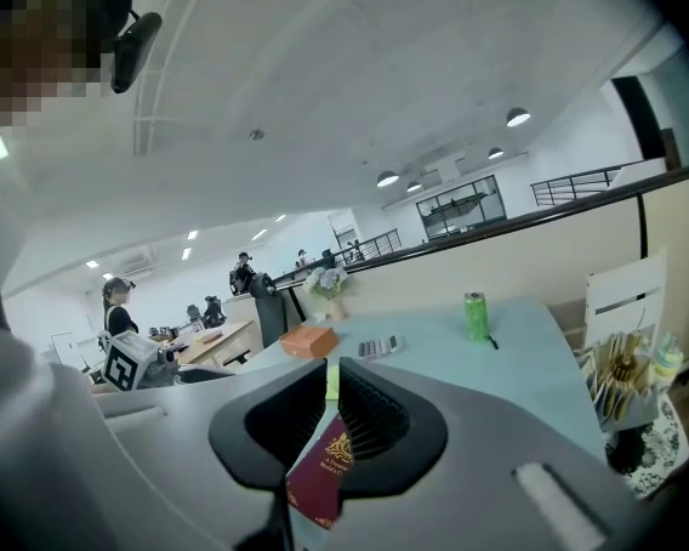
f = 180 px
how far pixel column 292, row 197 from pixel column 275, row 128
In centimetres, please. ~130.6 cm
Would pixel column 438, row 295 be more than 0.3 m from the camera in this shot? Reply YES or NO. YES
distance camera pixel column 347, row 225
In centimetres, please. It's roughly 557.4 cm from the lens.
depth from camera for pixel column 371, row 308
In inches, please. Roughly 35.7 in.
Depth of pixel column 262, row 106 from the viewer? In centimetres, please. 187.6 cm or so.
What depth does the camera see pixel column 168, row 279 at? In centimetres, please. It's about 454.3 cm away.
